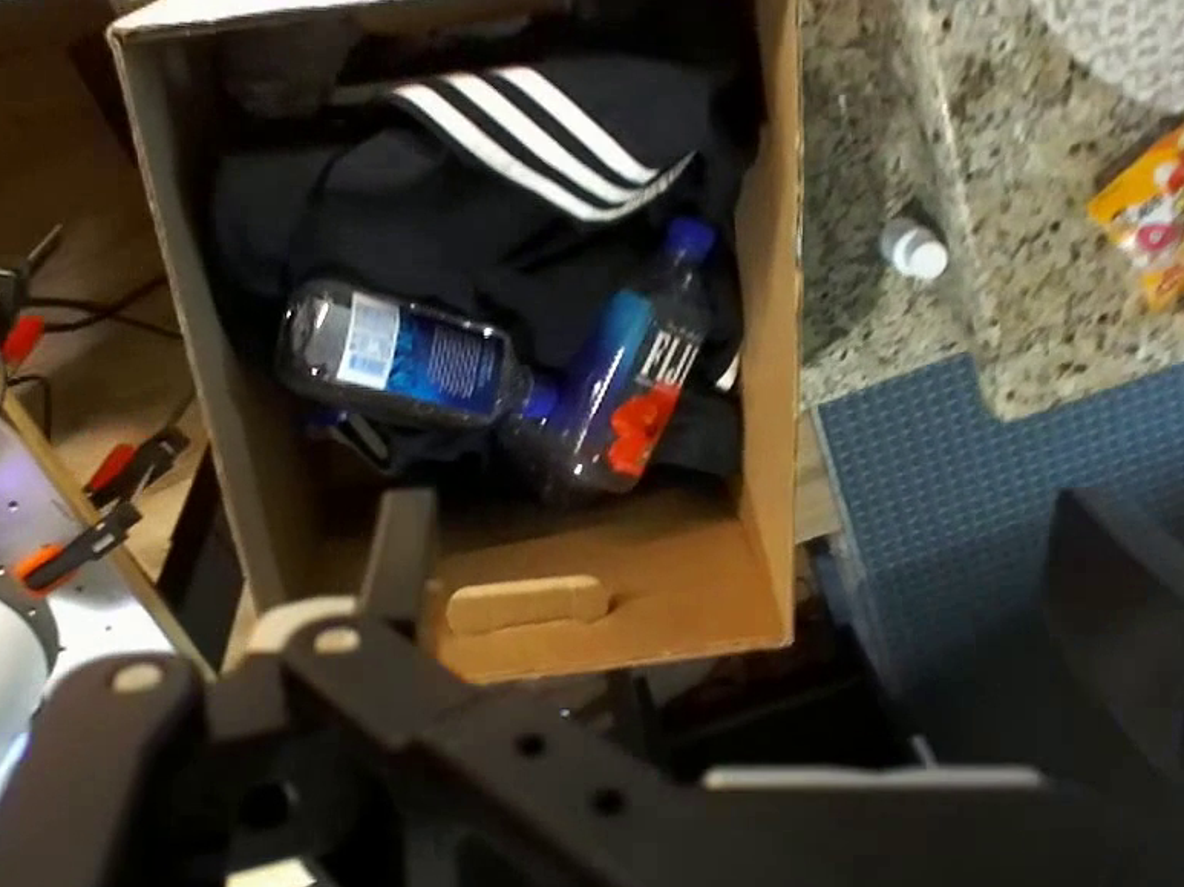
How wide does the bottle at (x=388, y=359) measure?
approximately 7.0 cm

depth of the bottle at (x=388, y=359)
approximately 63.5 cm

